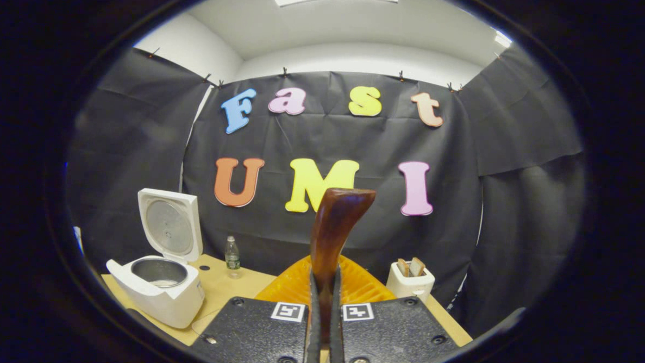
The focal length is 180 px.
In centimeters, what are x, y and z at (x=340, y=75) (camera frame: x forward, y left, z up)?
(92.4, -11.3, 77.6)

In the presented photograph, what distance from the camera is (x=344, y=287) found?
79mm

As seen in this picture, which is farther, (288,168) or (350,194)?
(288,168)

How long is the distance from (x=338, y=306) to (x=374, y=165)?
824 mm

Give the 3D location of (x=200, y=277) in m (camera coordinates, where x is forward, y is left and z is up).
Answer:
(0.479, 0.519, -0.453)

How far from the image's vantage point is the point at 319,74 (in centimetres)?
93.4

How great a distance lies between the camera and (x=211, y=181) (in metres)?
0.86

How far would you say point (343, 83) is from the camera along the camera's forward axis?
0.92m

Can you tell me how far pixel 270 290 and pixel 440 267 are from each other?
1010 mm

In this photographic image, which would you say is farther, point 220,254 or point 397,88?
point 397,88

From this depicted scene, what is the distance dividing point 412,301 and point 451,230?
0.93 metres

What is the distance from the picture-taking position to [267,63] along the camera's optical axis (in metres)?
1.49

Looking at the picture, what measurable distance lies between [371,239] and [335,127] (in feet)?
2.18

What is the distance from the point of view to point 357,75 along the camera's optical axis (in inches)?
36.24

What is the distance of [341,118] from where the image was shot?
2.908ft

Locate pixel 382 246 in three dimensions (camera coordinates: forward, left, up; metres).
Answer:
(0.734, -0.285, -0.346)

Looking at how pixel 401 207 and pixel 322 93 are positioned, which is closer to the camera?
pixel 401 207

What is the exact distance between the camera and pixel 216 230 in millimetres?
806

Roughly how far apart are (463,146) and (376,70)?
2.817ft

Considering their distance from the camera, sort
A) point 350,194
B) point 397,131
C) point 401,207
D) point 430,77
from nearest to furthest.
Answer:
point 350,194 → point 401,207 → point 397,131 → point 430,77

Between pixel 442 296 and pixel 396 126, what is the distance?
120.1cm

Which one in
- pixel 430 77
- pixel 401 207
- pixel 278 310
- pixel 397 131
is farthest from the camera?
pixel 430 77

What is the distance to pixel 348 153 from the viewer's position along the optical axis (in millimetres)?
858
